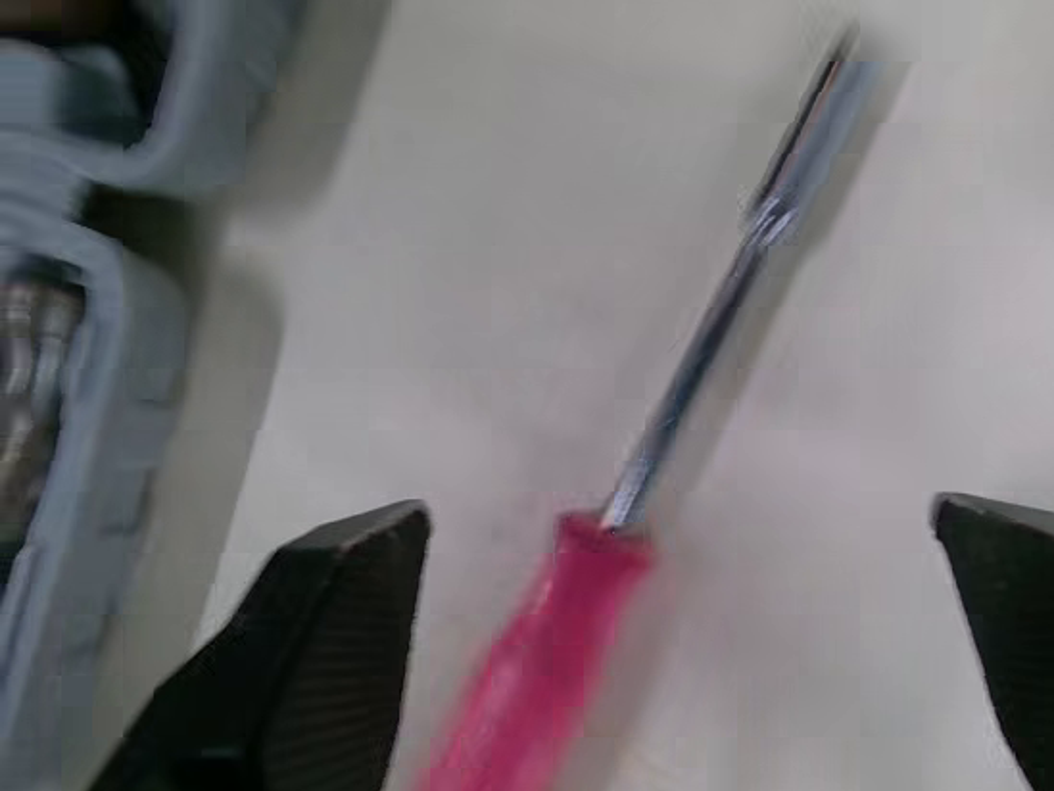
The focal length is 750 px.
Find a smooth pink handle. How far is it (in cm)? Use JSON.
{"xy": [519, 719], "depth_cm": 13.4}
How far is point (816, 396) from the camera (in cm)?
12.4
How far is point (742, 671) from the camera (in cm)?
12.7
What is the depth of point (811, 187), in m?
0.122
